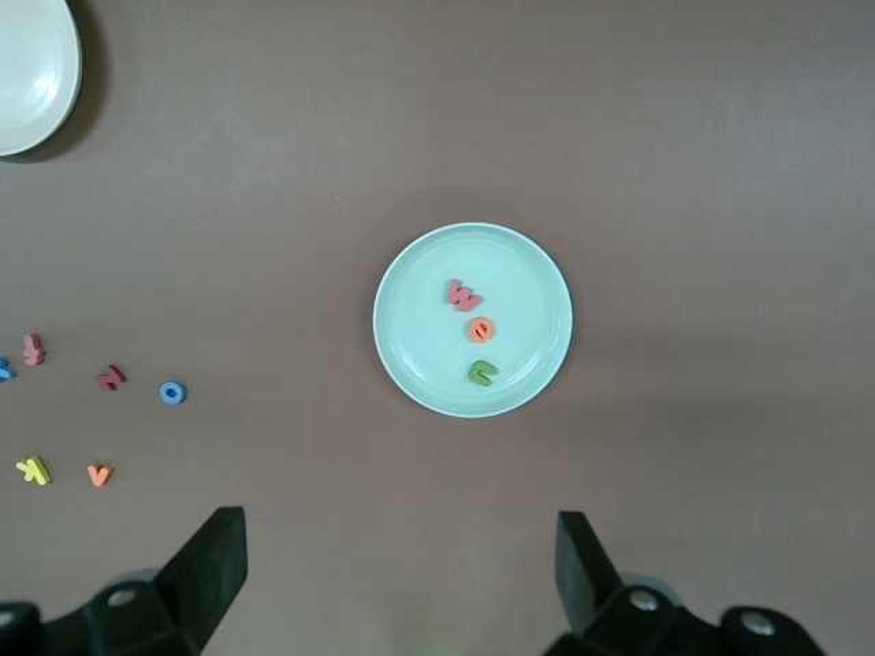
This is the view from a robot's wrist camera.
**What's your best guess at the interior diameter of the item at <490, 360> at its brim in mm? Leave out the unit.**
188

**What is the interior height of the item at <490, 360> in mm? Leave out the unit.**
19

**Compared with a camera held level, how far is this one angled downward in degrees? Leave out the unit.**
78

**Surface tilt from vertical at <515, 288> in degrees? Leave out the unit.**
86

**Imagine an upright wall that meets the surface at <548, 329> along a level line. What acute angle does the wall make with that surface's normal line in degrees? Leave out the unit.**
27

